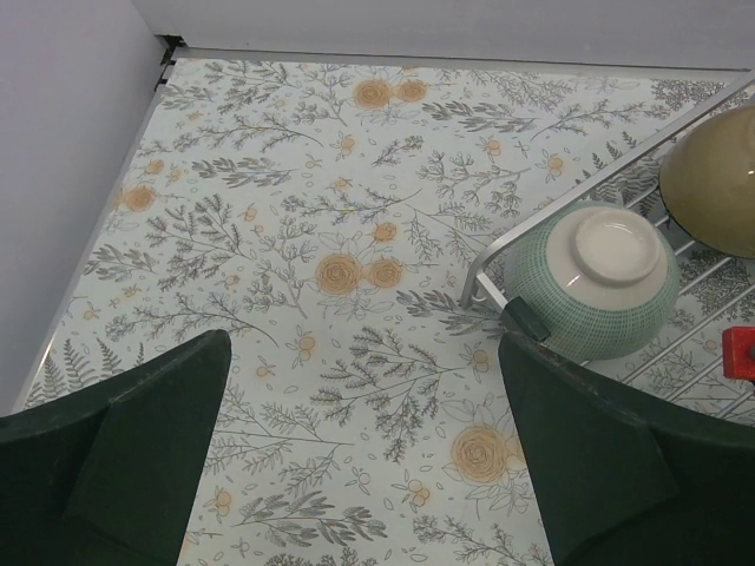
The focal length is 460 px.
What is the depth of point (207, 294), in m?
0.409
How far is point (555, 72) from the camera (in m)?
0.458
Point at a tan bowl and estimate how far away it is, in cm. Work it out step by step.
Location: (709, 170)
Edge pixels: (707, 120), (707, 244)
Span in the image = 244 − 120 = 124 px
Physical span ≈ 8.6 cm
Depth = focal length × physical span / span in the image = 460 × 8.6 / 124 = 31.9 cm
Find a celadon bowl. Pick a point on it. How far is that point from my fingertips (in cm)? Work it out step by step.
Where the fingertips would meet: at (363, 343), depth ≈ 14.9 cm
Celadon bowl: at (596, 270), depth ≈ 26.6 cm
Forward = object depth − fingertip depth = 26.6 − 14.9 = 11.7 cm
Right of the fingertips ≈ 13.3 cm
Down from the fingertips ≈ -2.8 cm
Straight-line distance = √(forward² + right² + down²) = √(11.7² + 13.3² + (-2.8)²) = 17.9 cm
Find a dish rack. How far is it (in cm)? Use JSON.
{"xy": [486, 291], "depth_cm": 30.8}
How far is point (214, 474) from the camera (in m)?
0.349
